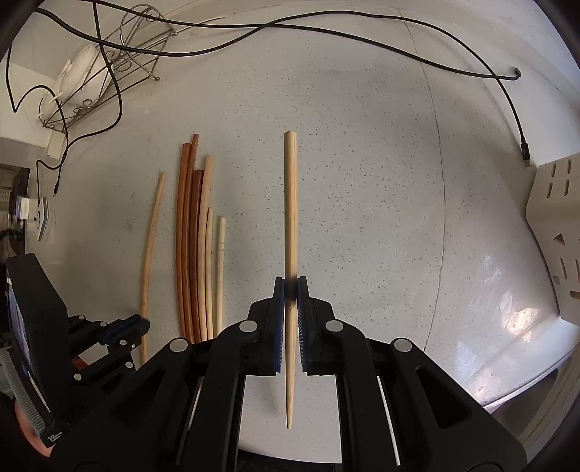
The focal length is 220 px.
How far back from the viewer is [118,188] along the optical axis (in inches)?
7.84

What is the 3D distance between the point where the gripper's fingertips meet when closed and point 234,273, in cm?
6.0

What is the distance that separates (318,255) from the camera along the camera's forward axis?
15.9 cm

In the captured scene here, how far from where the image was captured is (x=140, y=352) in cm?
19.4

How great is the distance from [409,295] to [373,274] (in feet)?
0.114

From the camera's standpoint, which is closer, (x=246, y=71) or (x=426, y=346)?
(x=426, y=346)

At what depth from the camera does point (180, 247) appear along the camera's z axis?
17.6cm

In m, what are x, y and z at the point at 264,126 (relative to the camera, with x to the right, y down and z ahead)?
(-0.019, -0.084, 0.167)

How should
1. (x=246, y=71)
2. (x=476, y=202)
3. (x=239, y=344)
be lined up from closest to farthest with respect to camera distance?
(x=239, y=344), (x=476, y=202), (x=246, y=71)

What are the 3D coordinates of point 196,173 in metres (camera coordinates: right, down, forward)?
(-0.077, -0.047, 0.171)

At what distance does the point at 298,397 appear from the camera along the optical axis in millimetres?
160

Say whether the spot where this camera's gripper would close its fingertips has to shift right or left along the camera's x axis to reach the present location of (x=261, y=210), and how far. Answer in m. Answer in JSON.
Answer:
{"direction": "left", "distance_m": 0.021}

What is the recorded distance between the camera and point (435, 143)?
14.1cm

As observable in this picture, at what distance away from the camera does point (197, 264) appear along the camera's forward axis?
173mm

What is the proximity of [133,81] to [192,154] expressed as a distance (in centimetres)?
19.2

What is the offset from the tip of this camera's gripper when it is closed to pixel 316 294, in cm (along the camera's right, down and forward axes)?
(2.0, 1.1, 3.0)

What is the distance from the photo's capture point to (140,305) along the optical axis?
0.192m

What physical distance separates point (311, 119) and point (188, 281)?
16.9 centimetres

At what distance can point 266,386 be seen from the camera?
0.166 meters

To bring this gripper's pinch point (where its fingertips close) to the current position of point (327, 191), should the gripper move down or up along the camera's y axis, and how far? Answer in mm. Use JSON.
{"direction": "up", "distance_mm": 64}

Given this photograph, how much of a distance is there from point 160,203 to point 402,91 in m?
0.242

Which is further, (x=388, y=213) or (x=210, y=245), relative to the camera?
(x=210, y=245)

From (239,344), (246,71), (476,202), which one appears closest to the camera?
(239,344)

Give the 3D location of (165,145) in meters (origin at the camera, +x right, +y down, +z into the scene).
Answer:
(-0.122, -0.084, 0.186)

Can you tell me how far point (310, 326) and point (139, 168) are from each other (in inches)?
8.89

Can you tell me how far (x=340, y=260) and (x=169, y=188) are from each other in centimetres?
16.2

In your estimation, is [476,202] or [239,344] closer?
[239,344]
